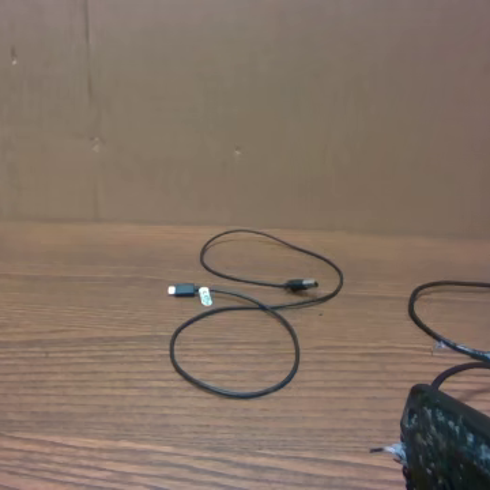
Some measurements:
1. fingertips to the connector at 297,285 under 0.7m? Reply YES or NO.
YES
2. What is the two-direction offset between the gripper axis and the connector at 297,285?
right 0.112m, down 0.166m
